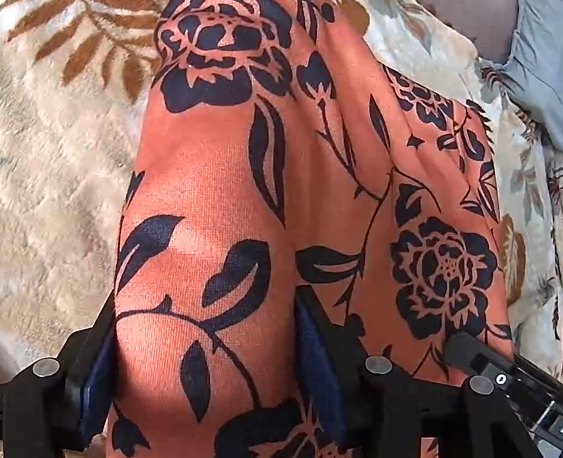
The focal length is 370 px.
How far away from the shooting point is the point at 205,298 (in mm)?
82

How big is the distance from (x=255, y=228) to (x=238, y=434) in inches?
2.04

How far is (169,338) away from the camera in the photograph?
78 mm

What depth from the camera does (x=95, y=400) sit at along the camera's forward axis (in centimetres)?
6.5

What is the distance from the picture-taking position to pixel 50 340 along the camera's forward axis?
12.5 centimetres

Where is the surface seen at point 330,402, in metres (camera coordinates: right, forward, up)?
(0.012, 0.073, -0.037)

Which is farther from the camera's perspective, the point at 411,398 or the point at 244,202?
the point at 244,202

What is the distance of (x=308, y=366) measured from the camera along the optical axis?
0.289 ft

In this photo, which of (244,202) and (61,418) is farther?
(244,202)

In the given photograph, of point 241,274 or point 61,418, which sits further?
point 241,274

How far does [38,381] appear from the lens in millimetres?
59

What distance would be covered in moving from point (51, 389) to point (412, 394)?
0.073m

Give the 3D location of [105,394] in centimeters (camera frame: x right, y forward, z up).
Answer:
(-3.9, 7.2, -4.0)

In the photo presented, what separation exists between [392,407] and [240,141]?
0.074m

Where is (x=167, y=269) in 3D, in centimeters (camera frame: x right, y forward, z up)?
(-2.6, 8.3, -1.0)

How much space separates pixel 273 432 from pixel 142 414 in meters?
0.034

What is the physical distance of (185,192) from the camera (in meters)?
0.087

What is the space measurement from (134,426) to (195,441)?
0.015m

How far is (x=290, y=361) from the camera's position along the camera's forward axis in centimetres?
9.1

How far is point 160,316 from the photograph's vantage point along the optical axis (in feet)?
0.260
